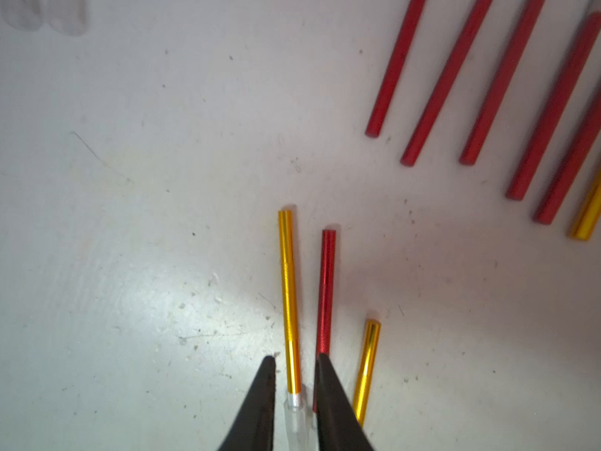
> Give the 3D distance separating the protective cap at 295,423 and the yellow carving knife at 288,292. Measure in centimetres.
approximately 7.5 cm
> How far is the protective cap at 295,423 from me, looking through this camera, in centimetres?
approximately 14.8 cm
> Can you measure the spot at pixel 437,108 to the spot at pixel 180,179, in centimetres?
approximately 14.7 cm
> What's the camera depth reading for the yellow carving knife at 288,292, in centimetres?
approximately 13.9 cm
> depth from camera for the spot at pixel 180,179
Measure in centimetres.
approximately 14.3 cm
> Along the viewing direction, how far away is the spot at pixel 276,341, in centimetres?
approximately 14.6 cm
> So how far away from us is the spot at pixel 388,314 in this picture, in centimetres?
approximately 14.5 cm
> Does the spot at pixel 437,108 lie beyond 6 cm of the camera? Return a boolean.
true
